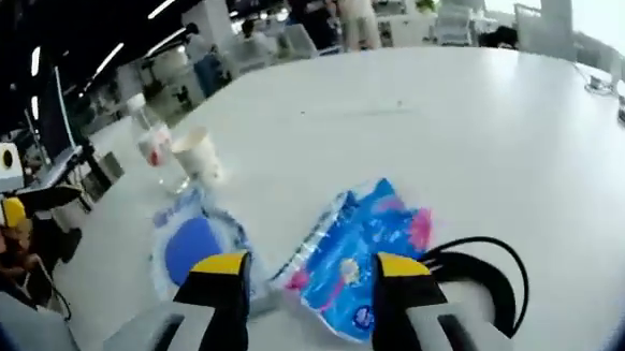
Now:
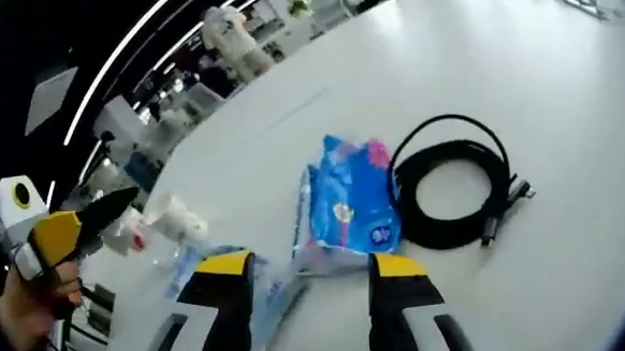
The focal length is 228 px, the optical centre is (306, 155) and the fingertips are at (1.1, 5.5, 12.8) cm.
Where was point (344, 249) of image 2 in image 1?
[321, 318]
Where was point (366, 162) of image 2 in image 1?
[405, 228]
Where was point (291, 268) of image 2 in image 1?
[271, 283]
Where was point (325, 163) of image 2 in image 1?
[366, 207]
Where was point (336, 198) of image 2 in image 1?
[353, 251]
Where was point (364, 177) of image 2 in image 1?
[392, 244]
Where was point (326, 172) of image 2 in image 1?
[361, 218]
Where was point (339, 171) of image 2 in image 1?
[374, 223]
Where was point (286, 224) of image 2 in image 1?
[295, 233]
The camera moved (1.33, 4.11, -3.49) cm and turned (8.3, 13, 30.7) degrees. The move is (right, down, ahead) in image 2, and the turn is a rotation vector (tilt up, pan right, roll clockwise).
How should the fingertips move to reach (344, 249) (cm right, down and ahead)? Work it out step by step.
In image 1: (321, 318)
Lens distortion: too large to triangulate
Depth ≈ 14.1 cm
Right of the camera ≈ 2.5 cm
Down from the camera ≈ 6.2 cm
From the fingertips = (right, down, depth) − fingertips = (2.5, 6.2, 14.1) − (1.1, 5.5, 12.8) = (1.4, 0.7, 1.3) cm
Is that point where the fingertips would close? maybe
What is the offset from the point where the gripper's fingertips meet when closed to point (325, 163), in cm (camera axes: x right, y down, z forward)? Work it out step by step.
In image 1: (366, 207)
Lens distortion: small
Corrected for the turn = (366, 207) rotated by (-8.3, -13, -30.7) degrees = (343, 214)
Parallax in y = 214 − 163 = 51 px
Pixels from centre = 214 − 155 = 59 px
Depth = (focal length × move down − pixels from centre × move ahead) / parallax = (228 × 4.11 − 59 × (-3.49)) / 51 = (937.08 − (-205.91)) / 51 = 1142.99 / 51 = 22.4 cm
Right of the camera = (x − centre x) × depth / focal length = (325 − 306) × 22.4 / 228 = 1.9 cm
Down from the camera = (y − centre y) × depth / focal length = (163 − 155) × 22.4 / 228 = 0.8 cm
From the fingertips = (right, down, depth) − fingertips = (1.9, 0.8, 22.4) − (1.1, 5.5, 12.8) = (0.8, -4.7, 9.6) cm
Is that point where the fingertips would close? no
